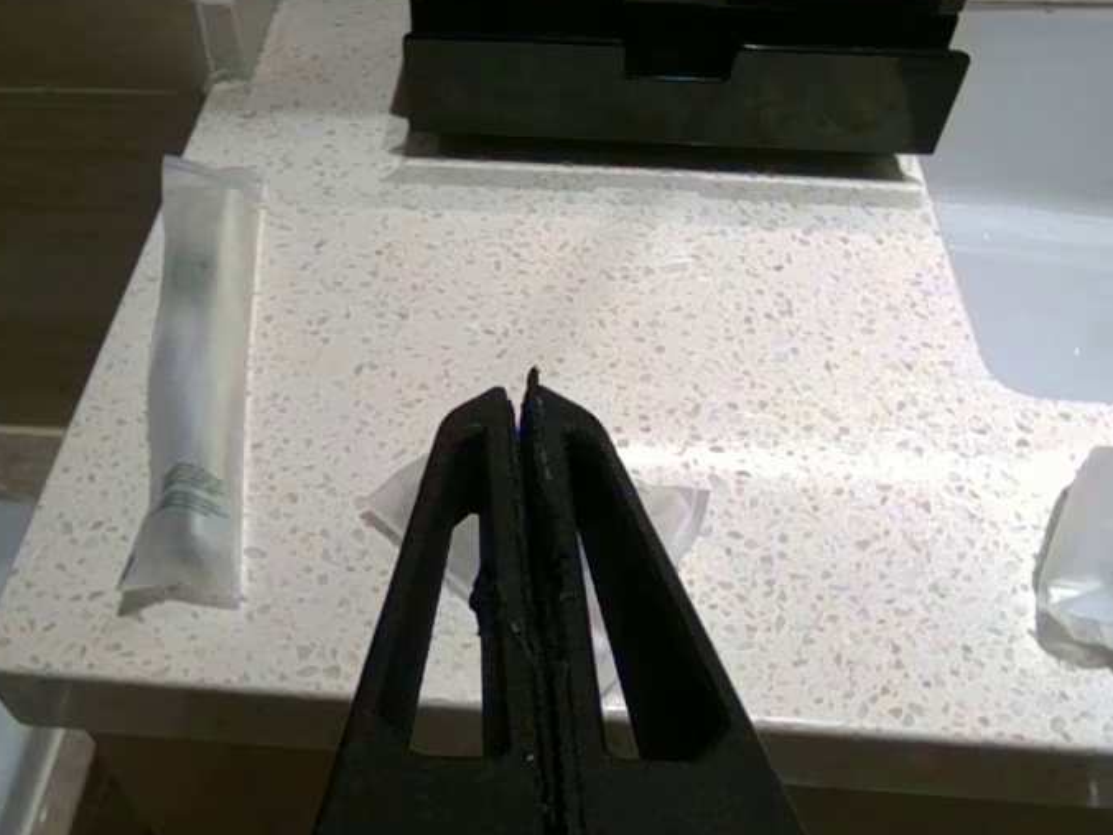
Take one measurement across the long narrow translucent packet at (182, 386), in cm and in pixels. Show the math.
Real size ≈ 3.2 cm
Edges: (146, 385), (243, 389)
Size in the image = √((243 - 146)² + (389 - 385)²) = 97 px
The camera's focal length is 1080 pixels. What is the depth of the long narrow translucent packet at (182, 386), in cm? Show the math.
Depth = focal length × real size / size in the image = 1080 × 3.2 / 97 = 35.6 cm
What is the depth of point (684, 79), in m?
0.414
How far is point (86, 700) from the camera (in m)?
0.315
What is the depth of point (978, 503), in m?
0.332
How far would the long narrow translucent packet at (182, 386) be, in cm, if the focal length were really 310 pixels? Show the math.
Depth = focal length × real size / size in the image = 310 × 3.2 / 97 = 10.2 cm
